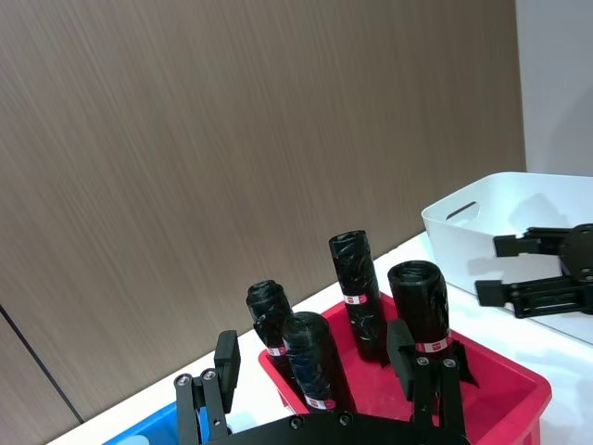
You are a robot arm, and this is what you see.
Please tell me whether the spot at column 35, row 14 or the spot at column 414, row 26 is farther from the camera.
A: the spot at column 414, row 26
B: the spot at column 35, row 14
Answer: A: the spot at column 414, row 26
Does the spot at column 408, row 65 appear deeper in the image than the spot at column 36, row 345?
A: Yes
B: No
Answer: A: Yes
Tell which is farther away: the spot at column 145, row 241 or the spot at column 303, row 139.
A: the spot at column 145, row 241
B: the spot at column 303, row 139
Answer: B: the spot at column 303, row 139
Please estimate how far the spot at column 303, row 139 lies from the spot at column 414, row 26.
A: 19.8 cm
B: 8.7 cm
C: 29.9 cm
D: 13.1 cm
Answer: C: 29.9 cm
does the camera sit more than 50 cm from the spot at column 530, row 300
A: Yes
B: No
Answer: B: No
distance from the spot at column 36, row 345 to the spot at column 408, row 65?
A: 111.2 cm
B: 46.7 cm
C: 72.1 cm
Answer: C: 72.1 cm
